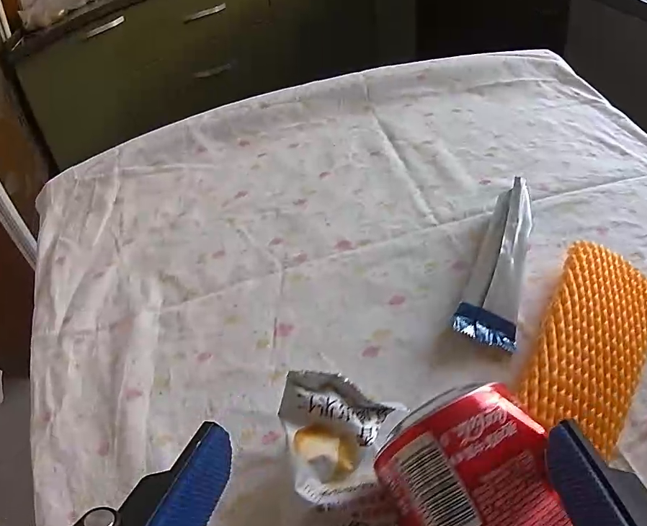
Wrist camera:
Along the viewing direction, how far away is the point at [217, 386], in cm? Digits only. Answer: 23.6
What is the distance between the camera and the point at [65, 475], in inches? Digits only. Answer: 8.1
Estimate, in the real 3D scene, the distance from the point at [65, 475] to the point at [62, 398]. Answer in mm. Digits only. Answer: 53
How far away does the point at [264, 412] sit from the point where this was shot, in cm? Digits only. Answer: 22.2
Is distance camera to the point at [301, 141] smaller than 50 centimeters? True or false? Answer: True
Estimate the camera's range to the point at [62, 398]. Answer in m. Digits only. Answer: 0.241
